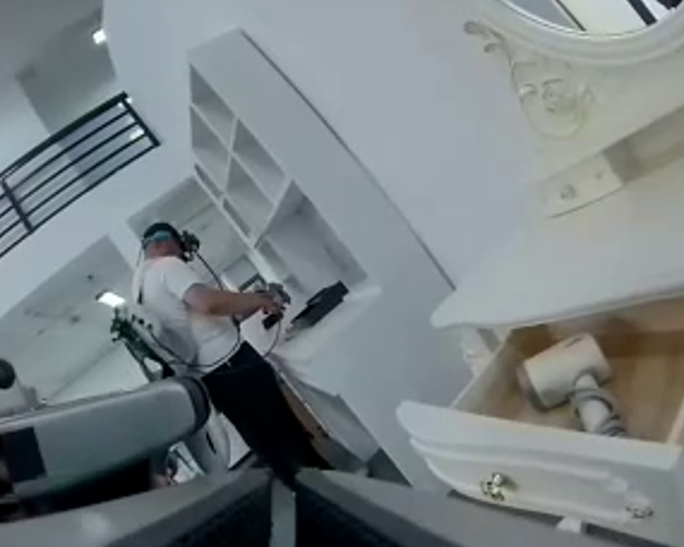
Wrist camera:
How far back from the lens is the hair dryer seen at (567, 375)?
Depth: 41.5 centimetres.
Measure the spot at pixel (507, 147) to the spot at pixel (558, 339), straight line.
Estimated: 45.1 centimetres.
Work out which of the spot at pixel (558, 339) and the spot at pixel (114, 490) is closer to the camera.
Pretty sure it's the spot at pixel (114, 490).
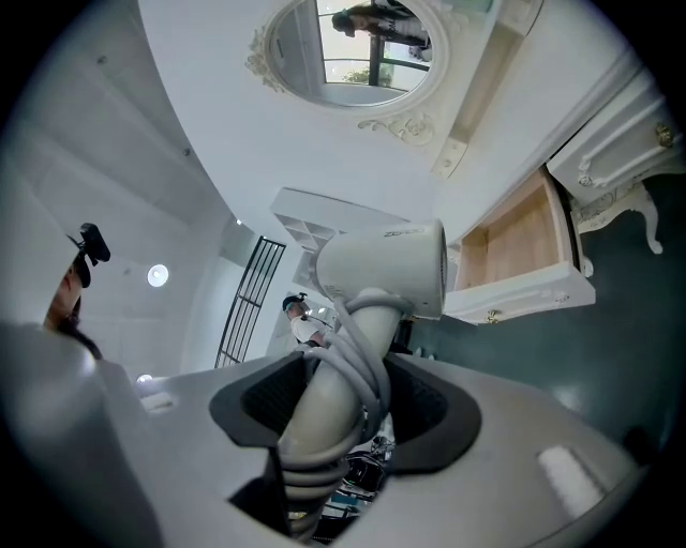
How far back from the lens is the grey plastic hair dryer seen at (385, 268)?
Depth: 10.2 centimetres.
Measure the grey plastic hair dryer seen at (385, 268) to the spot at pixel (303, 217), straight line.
Estimated: 121.7 centimetres.
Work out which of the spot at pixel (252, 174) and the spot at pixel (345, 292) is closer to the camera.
Pretty sure it's the spot at pixel (345, 292).
